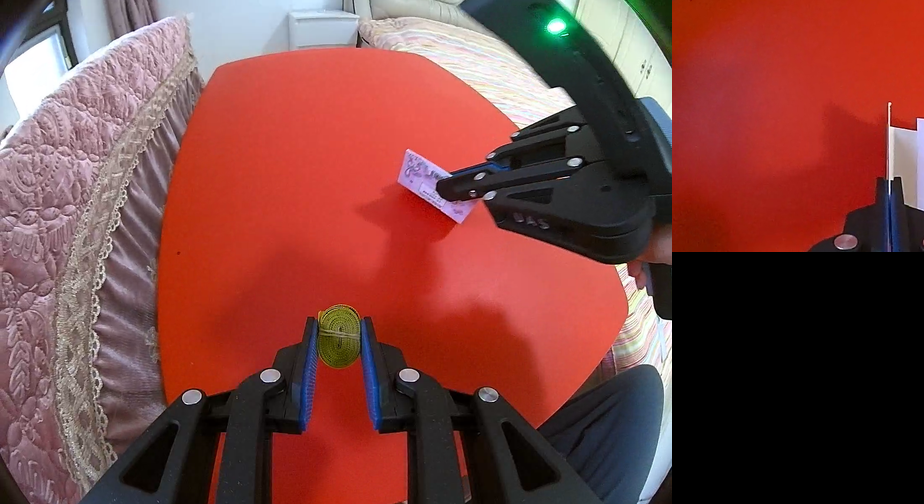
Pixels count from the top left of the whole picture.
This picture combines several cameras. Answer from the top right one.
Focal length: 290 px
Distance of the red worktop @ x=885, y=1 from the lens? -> The red worktop @ x=885, y=1 sits 0.20m from the camera.
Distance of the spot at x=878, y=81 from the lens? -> The spot at x=878, y=81 sits 0.18m from the camera.
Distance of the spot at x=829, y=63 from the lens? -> The spot at x=829, y=63 sits 0.19m from the camera.
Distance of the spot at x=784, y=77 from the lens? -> The spot at x=784, y=77 sits 0.19m from the camera.
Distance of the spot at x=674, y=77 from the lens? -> The spot at x=674, y=77 sits 0.20m from the camera.
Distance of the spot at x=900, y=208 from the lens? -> The spot at x=900, y=208 sits 0.09m from the camera.
